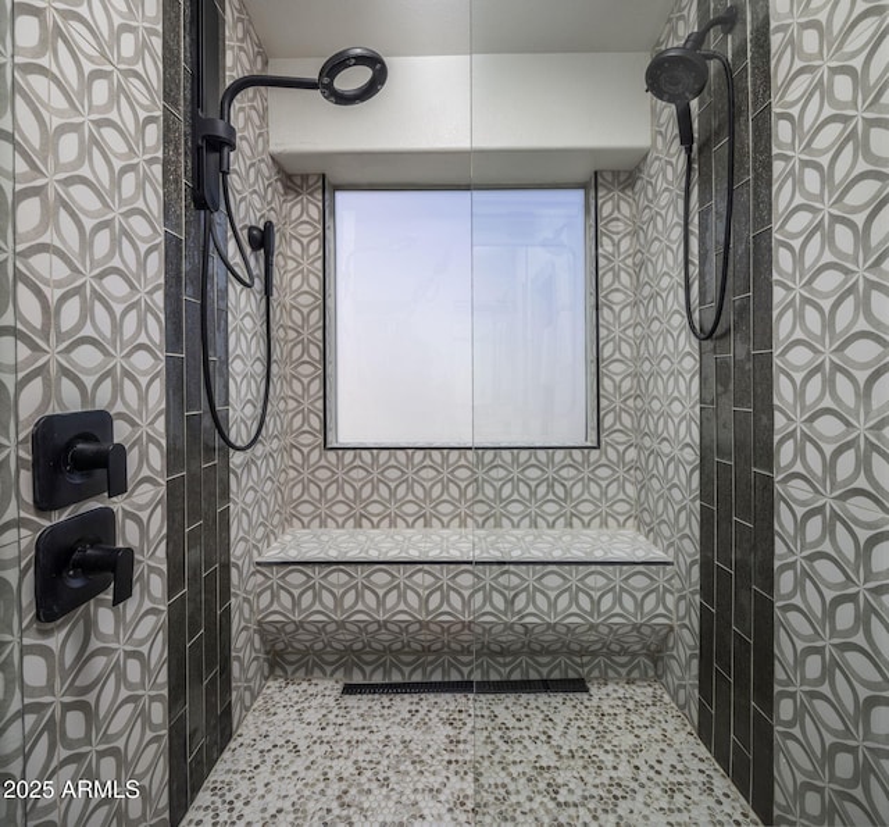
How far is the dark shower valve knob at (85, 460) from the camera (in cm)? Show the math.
Edge pixels: (75, 411), (75, 504)
Real size ≈ 14.2 cm
Size in the image = 504 - 411 = 93 px
Focal length ≈ 420 px
Depth = focal length × real size / size in the image = 420 × 14.2 / 93 = 64.1 cm
